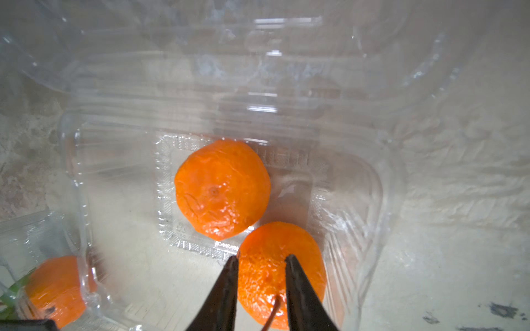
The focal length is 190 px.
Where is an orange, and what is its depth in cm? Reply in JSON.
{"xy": [221, 178], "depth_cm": 10.5}
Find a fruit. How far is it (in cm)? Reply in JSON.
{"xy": [52, 288], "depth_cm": 17.7}
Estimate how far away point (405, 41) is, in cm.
10.4
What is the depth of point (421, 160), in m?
0.11
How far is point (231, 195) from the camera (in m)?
0.10
